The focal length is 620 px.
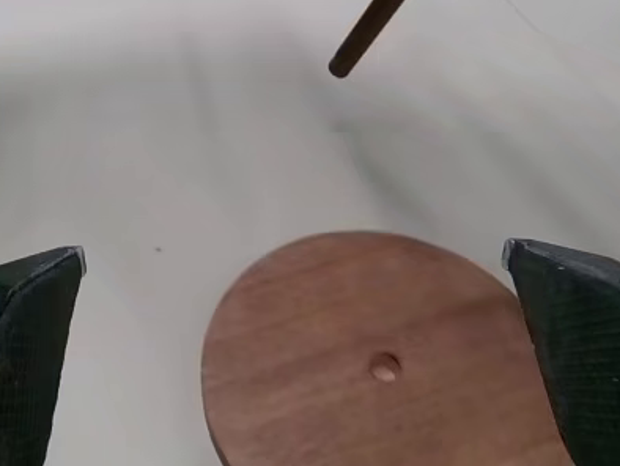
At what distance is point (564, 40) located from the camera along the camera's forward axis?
44.4 cm

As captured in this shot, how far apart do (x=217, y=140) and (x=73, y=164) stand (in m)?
0.08

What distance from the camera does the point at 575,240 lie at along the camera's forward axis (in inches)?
12.41

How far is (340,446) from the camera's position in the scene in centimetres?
21.5

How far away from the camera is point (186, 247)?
27.8 cm

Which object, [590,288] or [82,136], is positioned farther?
[82,136]

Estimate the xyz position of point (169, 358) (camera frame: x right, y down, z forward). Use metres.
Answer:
(-0.055, 0.049, 0.240)

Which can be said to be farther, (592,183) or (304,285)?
(592,183)

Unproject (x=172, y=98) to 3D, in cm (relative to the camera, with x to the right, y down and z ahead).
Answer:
(-7.9, -7.8, 35.1)

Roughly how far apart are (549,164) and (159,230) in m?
0.21

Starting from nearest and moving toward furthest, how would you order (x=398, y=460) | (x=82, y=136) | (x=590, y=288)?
(x=590, y=288) < (x=398, y=460) < (x=82, y=136)

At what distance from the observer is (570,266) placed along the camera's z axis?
90mm

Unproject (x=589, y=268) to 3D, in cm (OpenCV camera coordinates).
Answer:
(3.6, 0.5, 8.7)

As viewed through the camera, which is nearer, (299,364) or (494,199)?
(299,364)

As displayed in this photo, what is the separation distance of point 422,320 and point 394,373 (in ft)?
0.09

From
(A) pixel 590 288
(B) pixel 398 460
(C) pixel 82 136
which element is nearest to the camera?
(A) pixel 590 288

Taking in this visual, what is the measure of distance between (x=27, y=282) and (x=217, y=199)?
0.23m

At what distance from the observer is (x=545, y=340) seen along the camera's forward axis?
0.10 meters

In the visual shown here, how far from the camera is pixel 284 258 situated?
265 mm

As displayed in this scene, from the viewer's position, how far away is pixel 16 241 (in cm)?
26.9

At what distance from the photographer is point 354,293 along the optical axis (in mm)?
258

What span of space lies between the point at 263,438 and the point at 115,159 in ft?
0.55

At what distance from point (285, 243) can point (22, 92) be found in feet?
0.61
